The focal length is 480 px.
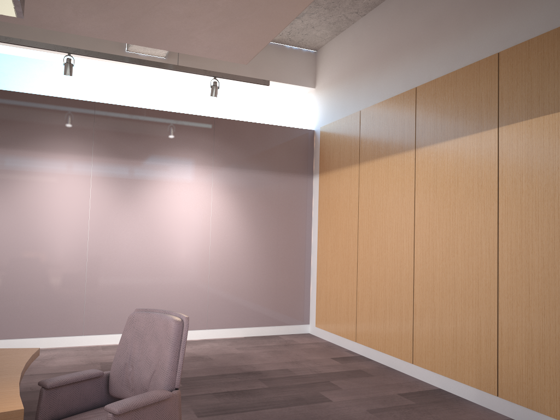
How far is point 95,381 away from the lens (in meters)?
2.70

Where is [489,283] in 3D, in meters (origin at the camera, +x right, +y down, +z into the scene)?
(1.79, 0.62, 4.15)

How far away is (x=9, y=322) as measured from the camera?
5.64 meters

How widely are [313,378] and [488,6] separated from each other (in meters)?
3.85

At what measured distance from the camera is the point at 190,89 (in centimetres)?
695

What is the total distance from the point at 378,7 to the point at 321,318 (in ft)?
13.6

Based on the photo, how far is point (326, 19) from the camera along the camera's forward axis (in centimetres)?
634

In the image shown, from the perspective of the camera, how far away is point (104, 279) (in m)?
6.07

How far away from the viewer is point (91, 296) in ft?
19.7

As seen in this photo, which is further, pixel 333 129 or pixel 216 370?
pixel 333 129

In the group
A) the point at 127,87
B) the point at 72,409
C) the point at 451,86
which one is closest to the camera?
the point at 72,409

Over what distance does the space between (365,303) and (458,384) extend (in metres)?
1.62

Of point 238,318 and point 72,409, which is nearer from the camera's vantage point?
point 72,409

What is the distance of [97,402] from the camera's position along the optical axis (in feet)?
8.87

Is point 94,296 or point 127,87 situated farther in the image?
point 127,87

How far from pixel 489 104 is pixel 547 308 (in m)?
1.78

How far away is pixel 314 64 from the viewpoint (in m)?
7.41

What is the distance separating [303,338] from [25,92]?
4.86 m

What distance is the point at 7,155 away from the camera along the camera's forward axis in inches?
225

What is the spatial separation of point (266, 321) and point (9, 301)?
10.7 ft

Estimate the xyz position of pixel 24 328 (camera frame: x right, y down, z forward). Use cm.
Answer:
(-300, 140, 570)

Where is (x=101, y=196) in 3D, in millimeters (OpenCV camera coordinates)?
(-2240, -176, 6103)

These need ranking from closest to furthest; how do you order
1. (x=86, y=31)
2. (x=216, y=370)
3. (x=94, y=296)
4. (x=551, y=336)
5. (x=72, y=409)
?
1. (x=72, y=409)
2. (x=551, y=336)
3. (x=86, y=31)
4. (x=216, y=370)
5. (x=94, y=296)
